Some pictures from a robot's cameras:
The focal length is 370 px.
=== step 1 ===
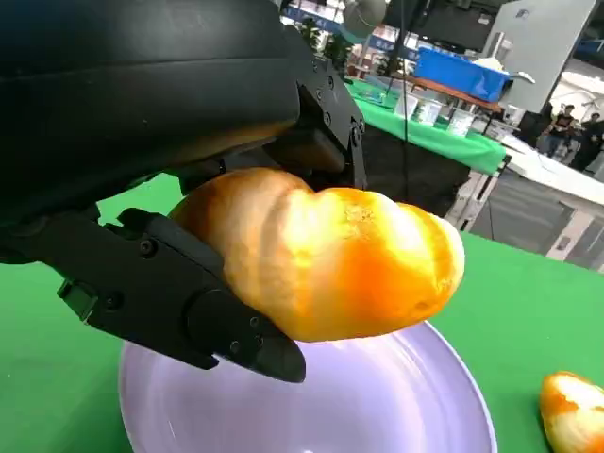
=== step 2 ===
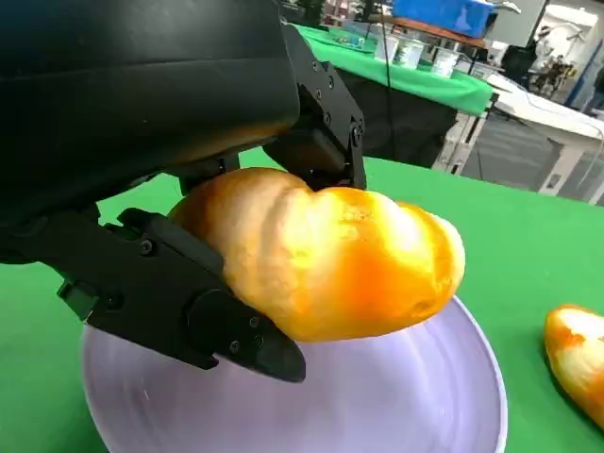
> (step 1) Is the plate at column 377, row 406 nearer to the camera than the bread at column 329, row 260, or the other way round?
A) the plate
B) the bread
B
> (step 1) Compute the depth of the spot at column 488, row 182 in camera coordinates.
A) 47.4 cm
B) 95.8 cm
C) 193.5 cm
B
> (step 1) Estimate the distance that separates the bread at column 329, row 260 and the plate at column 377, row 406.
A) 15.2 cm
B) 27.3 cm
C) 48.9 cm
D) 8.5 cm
A
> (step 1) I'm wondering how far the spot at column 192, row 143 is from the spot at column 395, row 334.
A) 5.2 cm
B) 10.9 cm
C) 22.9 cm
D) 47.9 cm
C
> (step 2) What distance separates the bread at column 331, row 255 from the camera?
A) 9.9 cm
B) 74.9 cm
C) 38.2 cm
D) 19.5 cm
A
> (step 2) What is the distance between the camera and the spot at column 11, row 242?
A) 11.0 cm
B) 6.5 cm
B
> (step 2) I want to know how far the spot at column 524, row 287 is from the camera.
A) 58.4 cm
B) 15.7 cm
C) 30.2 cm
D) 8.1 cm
C
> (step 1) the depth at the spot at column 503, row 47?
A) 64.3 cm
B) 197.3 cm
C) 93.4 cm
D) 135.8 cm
D
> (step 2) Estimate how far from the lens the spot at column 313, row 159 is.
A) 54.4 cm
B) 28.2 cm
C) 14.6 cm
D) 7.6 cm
C
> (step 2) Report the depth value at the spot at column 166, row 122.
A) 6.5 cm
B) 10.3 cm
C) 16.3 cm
A
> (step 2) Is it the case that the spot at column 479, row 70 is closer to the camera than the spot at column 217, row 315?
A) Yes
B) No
B
